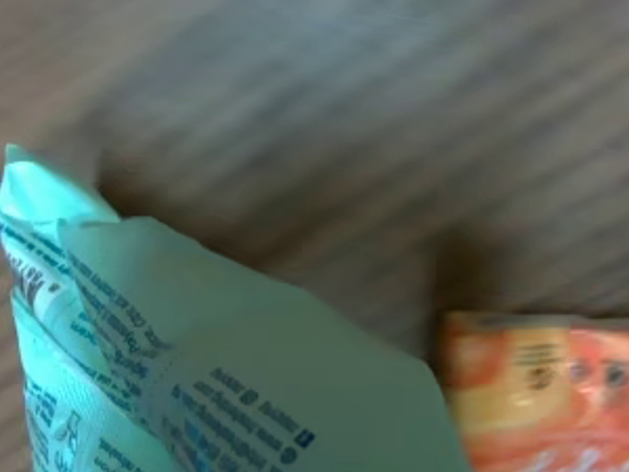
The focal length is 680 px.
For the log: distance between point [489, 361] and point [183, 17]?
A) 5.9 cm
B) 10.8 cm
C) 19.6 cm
B)
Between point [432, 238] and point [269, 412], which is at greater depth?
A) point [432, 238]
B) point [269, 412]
A)
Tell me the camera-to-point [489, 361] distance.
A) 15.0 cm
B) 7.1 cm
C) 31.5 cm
A)
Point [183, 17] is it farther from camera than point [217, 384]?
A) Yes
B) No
A)
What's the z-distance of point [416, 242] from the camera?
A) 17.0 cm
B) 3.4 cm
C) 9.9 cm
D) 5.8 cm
A)
